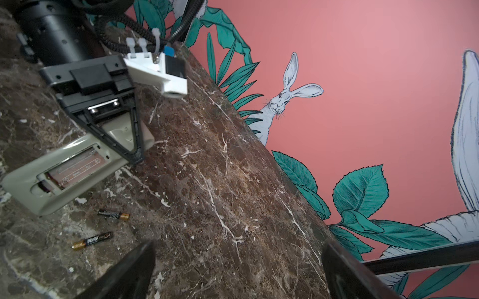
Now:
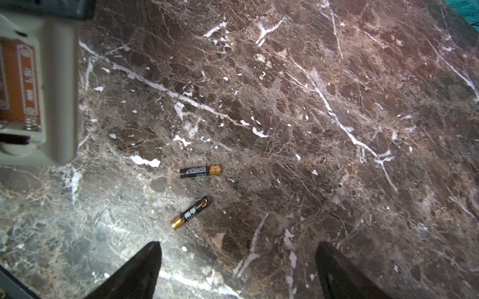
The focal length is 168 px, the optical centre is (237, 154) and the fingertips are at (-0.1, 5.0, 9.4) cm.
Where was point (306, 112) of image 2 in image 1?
[198, 199]
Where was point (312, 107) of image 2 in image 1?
[203, 198]
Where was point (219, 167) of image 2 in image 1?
[128, 215]
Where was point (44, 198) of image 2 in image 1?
out of view
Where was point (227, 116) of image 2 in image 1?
[148, 187]
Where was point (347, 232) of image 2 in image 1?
[202, 285]
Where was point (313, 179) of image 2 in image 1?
[190, 241]
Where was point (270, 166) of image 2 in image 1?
[164, 225]
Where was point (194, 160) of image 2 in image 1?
[112, 206]
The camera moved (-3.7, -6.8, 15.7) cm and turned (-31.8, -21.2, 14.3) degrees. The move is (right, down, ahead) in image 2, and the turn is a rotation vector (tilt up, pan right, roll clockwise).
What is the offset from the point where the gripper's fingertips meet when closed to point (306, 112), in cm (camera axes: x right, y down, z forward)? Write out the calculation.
Match in image 1: (198, 199)
Lens distortion: small
With the camera's turn undone = (198, 199) rotated by (31.8, 21.2, -14.3) degrees = (262, 103)
Parallax in x = 262 − 306 = -44 px
Pixels from centre = 262 − 237 = 25 px
Depth = (focal length × move right − pixels from centre × move ahead) ÷ parallax = (168 × (-3.7) − 25 × 15.7) ÷ (-44) = (-621.6 − 392.5) ÷ (-44) = -1014.1 ÷ (-44) = 23.0 cm
Right of the camera ≈ 9.5 cm
Down from the camera ≈ -5.5 cm
From the fingertips = (right, down, depth) − fingertips = (9.5, -5.5, 23.0) − (-0.1, 5.0, 9.4) = (9.6, -10.5, 13.6) cm
Would the fingertips close on that exact spot? no
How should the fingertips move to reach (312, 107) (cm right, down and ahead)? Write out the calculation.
Match in image 1: (203, 198)
Lens distortion: small
With the camera's turn undone = (203, 198) rotated by (31.8, 21.2, -14.3) degrees = (267, 101)
Parallax in x = 267 − 312 = -45 px
Pixels from centre = 267 − 237 = 30 px
Depth = (focal length × move right − pixels from centre × move ahead) ÷ parallax = (168 × (-3.7) − 30 × 15.7) ÷ (-45) = (-621.6 − 471) ÷ (-45) = -1092.6 ÷ (-45) = 24.3 cm
Right of the camera ≈ 10.8 cm
Down from the camera ≈ -6.4 cm
From the fingertips = (right, down, depth) − fingertips = (10.8, -6.4, 24.3) − (-0.1, 5.0, 9.4) = (10.9, -11.4, 14.9) cm
Would the fingertips close on that exact spot? no
